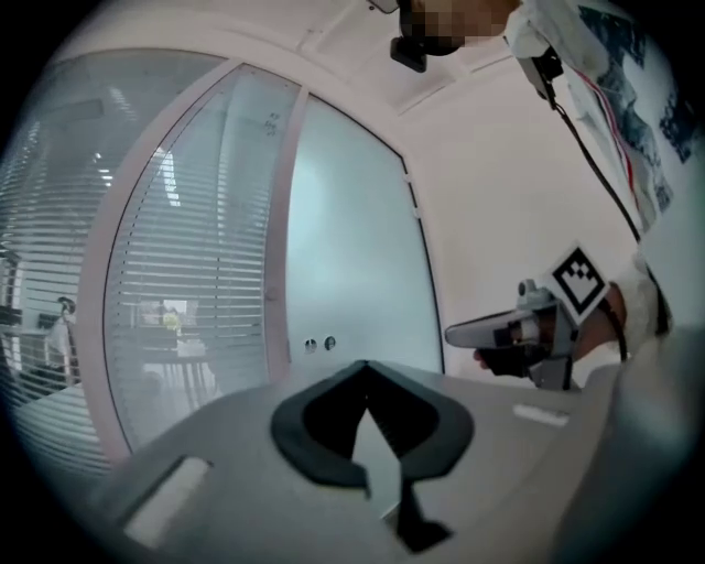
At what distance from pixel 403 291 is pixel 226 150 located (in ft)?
2.713

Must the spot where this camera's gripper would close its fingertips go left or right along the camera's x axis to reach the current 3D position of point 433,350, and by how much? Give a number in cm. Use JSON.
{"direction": "right", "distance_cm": 40.7}

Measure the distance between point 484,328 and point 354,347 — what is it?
412 millimetres

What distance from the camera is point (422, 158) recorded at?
1.235 meters

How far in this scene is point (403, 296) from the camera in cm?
72.7

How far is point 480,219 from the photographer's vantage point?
3.035 ft

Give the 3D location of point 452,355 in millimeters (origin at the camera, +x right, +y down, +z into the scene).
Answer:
(596, 474, 901)

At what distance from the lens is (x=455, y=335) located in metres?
0.189

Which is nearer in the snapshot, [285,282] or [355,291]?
[285,282]

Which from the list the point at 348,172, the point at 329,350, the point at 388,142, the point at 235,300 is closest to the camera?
the point at 235,300

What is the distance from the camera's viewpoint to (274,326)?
34.9cm

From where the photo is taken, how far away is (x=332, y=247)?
53.2 centimetres

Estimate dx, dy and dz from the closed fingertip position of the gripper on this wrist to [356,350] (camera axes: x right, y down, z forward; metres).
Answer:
(-0.009, 0.173, 0.392)

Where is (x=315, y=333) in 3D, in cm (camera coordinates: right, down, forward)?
(-11.2, 14.6, 43.2)

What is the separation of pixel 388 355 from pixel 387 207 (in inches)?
27.33

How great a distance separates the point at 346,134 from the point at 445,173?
0.847m

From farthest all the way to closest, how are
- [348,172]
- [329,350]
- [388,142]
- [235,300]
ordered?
1. [388,142]
2. [348,172]
3. [329,350]
4. [235,300]

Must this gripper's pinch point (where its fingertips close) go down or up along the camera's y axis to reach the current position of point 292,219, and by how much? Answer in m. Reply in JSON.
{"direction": "up", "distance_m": 0.231}

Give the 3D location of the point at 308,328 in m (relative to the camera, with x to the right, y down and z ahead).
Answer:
(-0.127, 0.131, 0.423)

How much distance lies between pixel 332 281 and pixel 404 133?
177.9cm

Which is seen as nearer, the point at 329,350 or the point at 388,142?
the point at 329,350

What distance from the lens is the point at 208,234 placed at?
28.7cm

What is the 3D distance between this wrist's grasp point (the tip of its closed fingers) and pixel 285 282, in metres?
0.334

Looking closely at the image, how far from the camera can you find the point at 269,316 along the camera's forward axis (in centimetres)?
34.7

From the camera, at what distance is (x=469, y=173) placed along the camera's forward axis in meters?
0.971

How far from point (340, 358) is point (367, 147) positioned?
111.4 cm

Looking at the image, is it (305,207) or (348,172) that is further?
(348,172)
